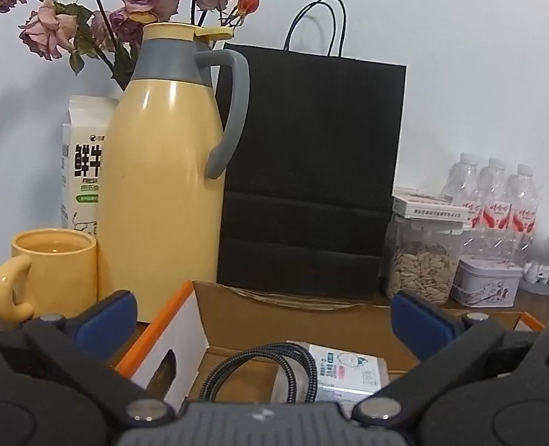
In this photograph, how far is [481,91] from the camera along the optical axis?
616 mm

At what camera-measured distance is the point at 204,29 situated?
0.366 m

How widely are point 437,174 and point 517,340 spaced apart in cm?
61.2

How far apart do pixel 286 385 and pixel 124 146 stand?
0.267 meters

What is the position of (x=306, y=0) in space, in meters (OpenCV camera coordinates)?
(0.054, -0.362, 0.579)

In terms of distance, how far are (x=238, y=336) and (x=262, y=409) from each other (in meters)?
0.304

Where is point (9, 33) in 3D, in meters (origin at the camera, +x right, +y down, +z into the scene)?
(-0.501, -0.348, 0.567)

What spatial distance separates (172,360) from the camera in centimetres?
27.2

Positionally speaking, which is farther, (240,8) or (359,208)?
(359,208)

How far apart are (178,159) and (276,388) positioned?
229mm

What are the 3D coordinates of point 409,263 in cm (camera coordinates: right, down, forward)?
(18.9, 5.8, 53.6)

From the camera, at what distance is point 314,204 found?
1.748ft

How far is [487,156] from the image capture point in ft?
2.099

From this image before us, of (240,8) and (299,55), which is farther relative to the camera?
(299,55)

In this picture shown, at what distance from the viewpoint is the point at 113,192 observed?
0.380 m

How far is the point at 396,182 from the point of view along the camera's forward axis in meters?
0.647

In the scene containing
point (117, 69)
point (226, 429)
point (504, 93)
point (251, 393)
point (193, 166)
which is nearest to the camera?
point (226, 429)

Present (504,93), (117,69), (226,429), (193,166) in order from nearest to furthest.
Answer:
(226,429), (193,166), (117,69), (504,93)

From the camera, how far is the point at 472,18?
1.926 ft

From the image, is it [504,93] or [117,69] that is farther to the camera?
[504,93]

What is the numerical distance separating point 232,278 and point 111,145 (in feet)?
0.829

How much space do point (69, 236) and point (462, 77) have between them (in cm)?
65.4

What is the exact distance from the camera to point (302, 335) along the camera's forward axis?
1.155 ft
